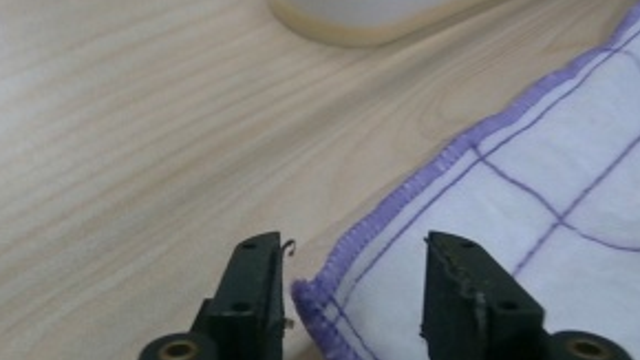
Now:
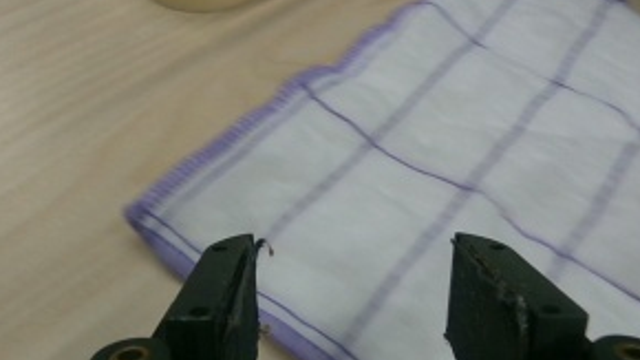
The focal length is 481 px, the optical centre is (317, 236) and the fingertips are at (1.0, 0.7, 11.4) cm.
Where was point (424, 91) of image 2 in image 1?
[622, 156]
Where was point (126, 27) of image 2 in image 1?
[259, 60]
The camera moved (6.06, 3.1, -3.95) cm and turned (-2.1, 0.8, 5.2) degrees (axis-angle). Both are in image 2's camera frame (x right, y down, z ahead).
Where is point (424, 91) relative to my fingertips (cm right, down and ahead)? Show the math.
Same point in image 1: (622, 156)
Lens distortion: small
With the camera's turn undone = (622, 156) rotated by (2.1, -0.8, -5.2) degrees = (606, 111)
Shift in x = 606 - 424 = 182 px
Pixels from centre = 606 - 317 = 289 px
Depth = (focal length * move right - pixels from centre * move ahead) / shift = (481 * 6.06 - 289 * (-3.95)) / 182 = (2914.86 - (-1141.55)) / 182 = 4056.41 / 182 = 22.3 cm
Right of the camera = (x - centre x) * depth / focal length = (424 - 317) * 22.3 / 481 = 5.0 cm
Down from the camera = (y - centre y) * depth / focal length = (91 - 236) * 22.3 / 481 = -6.7 cm
Offset = (right, down, depth) - fingertips = (5.0, -6.7, 22.3) - (1.0, 0.7, 11.4) = (4.0, -7.4, 10.9) cm
Is that point where the fingertips would close? no
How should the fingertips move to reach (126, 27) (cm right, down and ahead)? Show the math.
Same point in image 1: (259, 60)
Lens distortion: small
With the camera's turn undone = (259, 60) rotated by (2.1, -0.8, -5.2) degrees = (235, 46)
Shift in x = 235 - 126 = 109 px
Pixels from centre = 235 - 317 = -82 px
Depth = (focal length * move right - pixels from centre * move ahead) / shift = (481 * 6.06 - (-82) * (-3.95)) / 109 = (2914.86 - 323.9) / 109 = 2590.96 / 109 = 23.8 cm
Right of the camera = (x - centre x) * depth / focal length = (126 - 317) * 23.8 / 481 = -9.5 cm
Down from the camera = (y - centre y) * depth / focal length = (27 - 236) * 23.8 / 481 = -10.3 cm
Offset = (right, down, depth) - fingertips = (-9.5, -10.3, 23.8) - (1.0, 0.7, 11.4) = (-10.5, -11.0, 12.4) cm
Is that point where the fingertips would close? no
